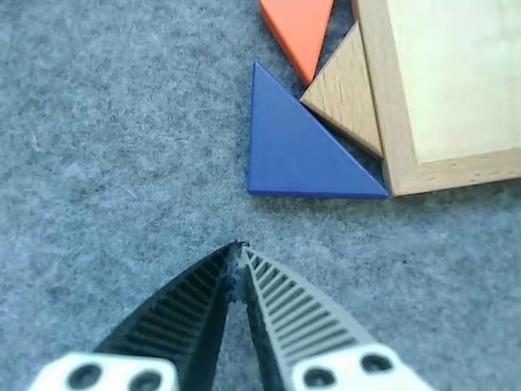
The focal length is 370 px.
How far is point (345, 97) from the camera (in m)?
0.120
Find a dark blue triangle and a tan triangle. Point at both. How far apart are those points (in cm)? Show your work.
Dark blue triangle: pixel (293, 150), depth ≈ 12.0 cm
Tan triangle: pixel (350, 101), depth ≈ 12.0 cm
Difference across the image ≈ 2.4 cm
Depth difference = 12.0 - 12.0 = 0.0 cm
Total distance = √(difference across the image² + depth difference²) = √(2.4² + 0.0²) = 2.4 cm
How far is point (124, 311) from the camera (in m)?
0.134
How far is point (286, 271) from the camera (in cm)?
10.4
